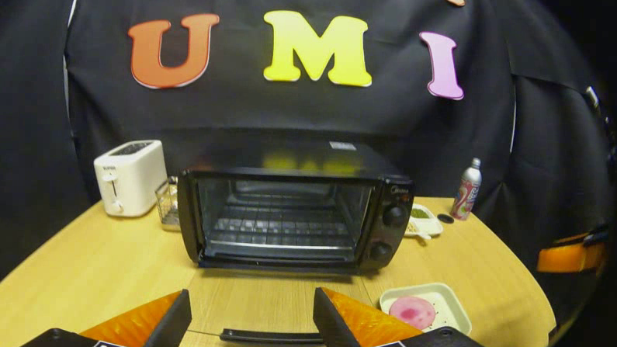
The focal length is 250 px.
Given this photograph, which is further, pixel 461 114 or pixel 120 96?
pixel 461 114

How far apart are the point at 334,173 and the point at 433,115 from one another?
0.645 m

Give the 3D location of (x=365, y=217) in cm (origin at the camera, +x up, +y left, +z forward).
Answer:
(-6.8, -8.0, 33.4)

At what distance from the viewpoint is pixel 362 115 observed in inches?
28.75

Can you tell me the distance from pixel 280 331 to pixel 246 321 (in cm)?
4.7

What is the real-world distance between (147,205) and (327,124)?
547 millimetres

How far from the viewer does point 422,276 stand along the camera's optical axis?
36.5 cm

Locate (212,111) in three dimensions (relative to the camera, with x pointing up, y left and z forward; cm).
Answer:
(20.9, 26.9, 65.6)

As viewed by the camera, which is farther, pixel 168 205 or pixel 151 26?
pixel 151 26

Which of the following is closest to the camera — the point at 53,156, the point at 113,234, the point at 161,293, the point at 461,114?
the point at 161,293

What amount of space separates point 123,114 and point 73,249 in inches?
19.93

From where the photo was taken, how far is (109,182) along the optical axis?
1.288ft

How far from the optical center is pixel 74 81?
487 mm

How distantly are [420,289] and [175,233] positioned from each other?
1.511 feet

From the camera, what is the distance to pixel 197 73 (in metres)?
0.619

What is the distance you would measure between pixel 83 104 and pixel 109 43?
257mm

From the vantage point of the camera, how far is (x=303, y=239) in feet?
1.286

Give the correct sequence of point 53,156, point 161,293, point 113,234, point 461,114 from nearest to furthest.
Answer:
point 161,293, point 113,234, point 53,156, point 461,114

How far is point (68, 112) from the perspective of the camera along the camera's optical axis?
50.3cm

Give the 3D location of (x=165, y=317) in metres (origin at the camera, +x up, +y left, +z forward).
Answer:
(-0.080, 0.066, 0.087)

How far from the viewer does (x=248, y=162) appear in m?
0.338

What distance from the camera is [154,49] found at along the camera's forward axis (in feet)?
1.854

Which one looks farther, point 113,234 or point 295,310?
point 113,234
